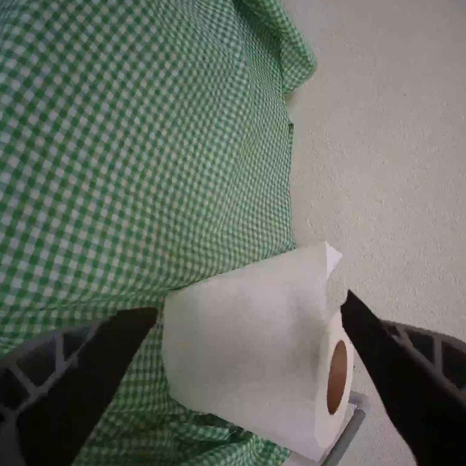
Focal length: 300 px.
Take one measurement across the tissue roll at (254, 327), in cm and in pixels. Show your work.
Actual size ≈ 11.0 cm
Edges: (246, 265), (270, 440)
Size in pixels = sqrt((270 - 246)^2 + (440 - 265)^2) = 177 px
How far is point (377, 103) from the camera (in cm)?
34.0
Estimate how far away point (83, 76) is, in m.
0.121
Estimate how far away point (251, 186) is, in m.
0.264
